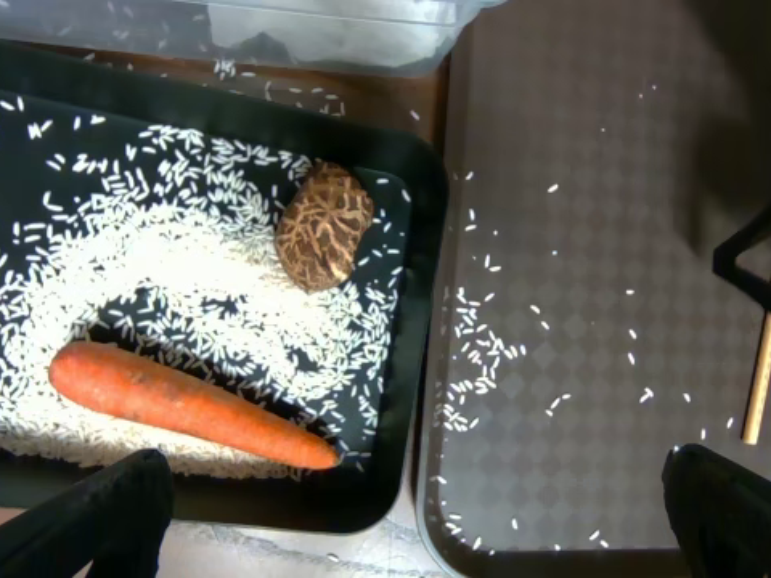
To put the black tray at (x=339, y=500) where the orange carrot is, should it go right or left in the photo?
left
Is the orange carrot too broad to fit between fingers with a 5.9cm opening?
no
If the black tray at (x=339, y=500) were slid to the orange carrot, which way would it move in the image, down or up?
up
